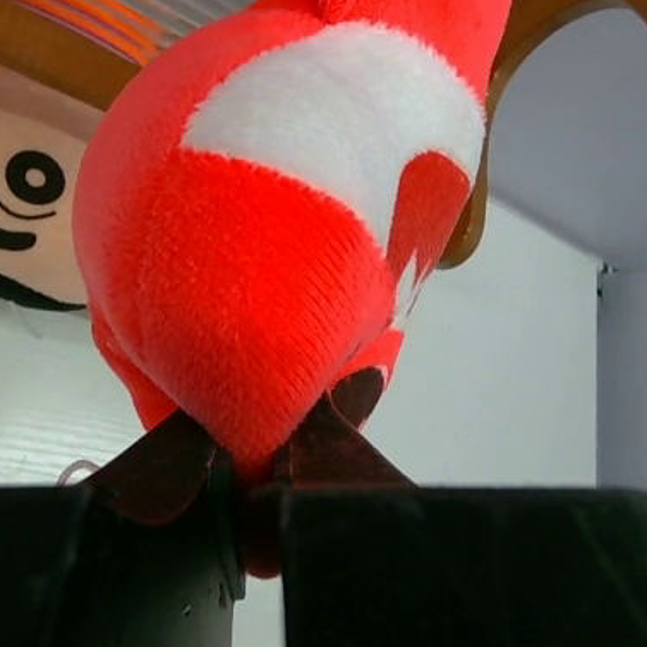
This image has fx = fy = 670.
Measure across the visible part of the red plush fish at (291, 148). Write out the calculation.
Real span ≈ 6.3 cm
Opposite edges: (134, 80), (455, 219)
Apparent span = √((455 − 134)² + (219 − 80)²) = 350 px
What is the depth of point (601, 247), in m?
0.70
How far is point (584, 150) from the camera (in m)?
0.54
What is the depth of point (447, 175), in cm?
12.4
